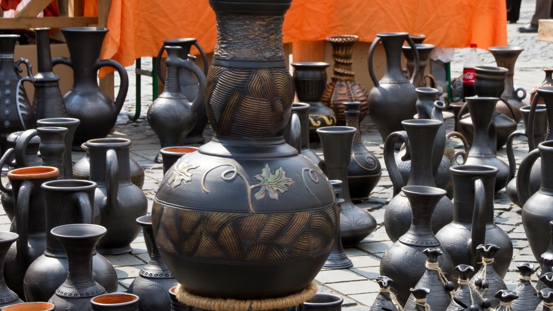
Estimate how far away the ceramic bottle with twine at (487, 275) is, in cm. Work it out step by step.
Opposite edges: (482, 244), (493, 307)
Actual size ≈ 25.8 cm
Size in the image = √((493 − 482)² + (307 − 244)²) = 64 px
Focal length ≈ 1010 px
Distance from the camera = focal length × actual size ÷ size in the image = 1010 × 25.8 ÷ 64 = 407.2 cm
